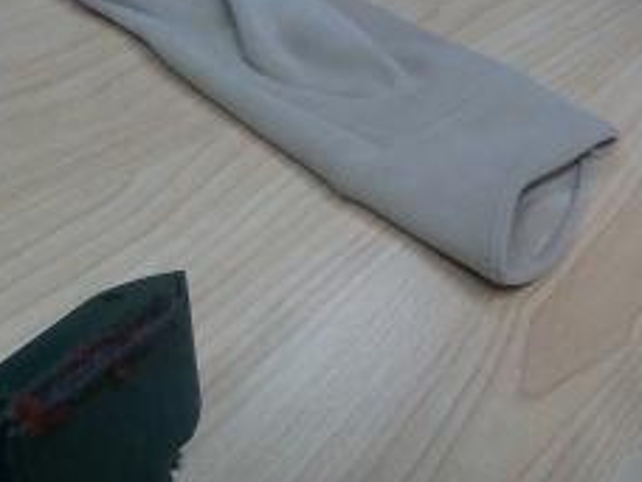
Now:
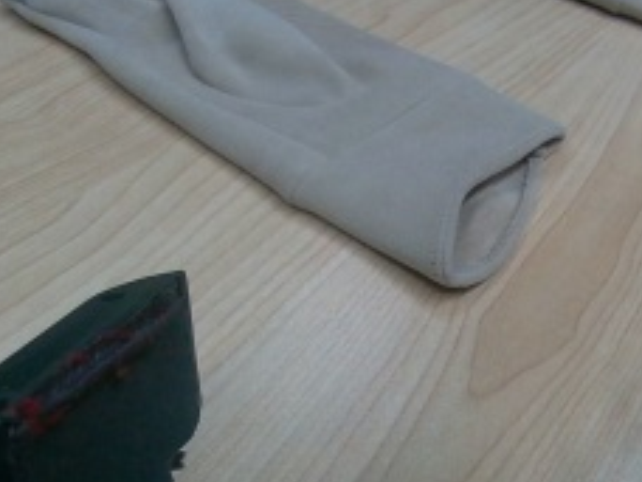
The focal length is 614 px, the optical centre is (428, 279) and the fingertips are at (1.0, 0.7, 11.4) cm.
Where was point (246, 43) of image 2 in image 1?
[300, 33]
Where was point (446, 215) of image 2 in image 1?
[500, 212]
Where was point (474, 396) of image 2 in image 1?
[526, 395]
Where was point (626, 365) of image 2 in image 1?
out of view
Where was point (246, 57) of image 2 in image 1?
[299, 47]
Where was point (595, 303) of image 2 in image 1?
out of view
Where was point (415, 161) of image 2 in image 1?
[468, 157]
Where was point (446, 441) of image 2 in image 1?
[498, 439]
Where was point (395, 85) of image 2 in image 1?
[448, 80]
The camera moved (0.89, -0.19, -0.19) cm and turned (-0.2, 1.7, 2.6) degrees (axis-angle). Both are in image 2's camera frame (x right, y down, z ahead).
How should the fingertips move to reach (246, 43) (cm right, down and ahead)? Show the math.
Match in image 1: (300, 33)
Lens distortion: small
Without the rotation = (300, 33) rotated by (0.2, -1.7, -2.6) degrees = (269, 35)
Parallax in x = 269 - 246 = 23 px
Pixels from centre = 269 - 428 = -159 px
Depth = (focal length * move right - pixels from centre * move ahead) / parallax = (614 * 0.89 - (-159) * (-0.19)) / 23 = (546.46 - 30.21) / 23 = 516.25 / 23 = 22.4 cm
Right of the camera = (x - centre x) * depth / focal length = (246 - 428) * 22.4 / 614 = -6.6 cm
Down from the camera = (y - centre y) * depth / focal length = (43 - 279) * 22.4 / 614 = -8.6 cm
Offset = (right, down, depth) - fingertips = (-6.6, -8.6, 22.4) - (1.0, 0.7, 11.4) = (-7.6, -9.3, 11.0) cm
Is that point where the fingertips would close? no
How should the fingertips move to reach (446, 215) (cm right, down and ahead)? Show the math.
Match in image 1: (500, 212)
Lens distortion: small
Without the rotation = (500, 212) rotated by (0.2, -1.7, -2.6) degrees = (478, 207)
Parallax in x = 478 - 446 = 32 px
Pixels from centre = 478 - 428 = 50 px
Depth = (focal length * move right - pixels from centre * move ahead) / parallax = (614 * 0.89 - 50 * (-0.19)) / 32 = (546.46 - (-9.5)) / 32 = 555.96 / 32 = 17.4 cm
Right of the camera = (x - centre x) * depth / focal length = (446 - 428) * 17.4 / 614 = 0.5 cm
Down from the camera = (y - centre y) * depth / focal length = (215 - 279) * 17.4 / 614 = -1.8 cm
Offset = (right, down, depth) - fingertips = (0.5, -1.8, 17.4) - (1.0, 0.7, 11.4) = (-0.5, -2.5, 6.0) cm
Is that point where the fingertips would close? no
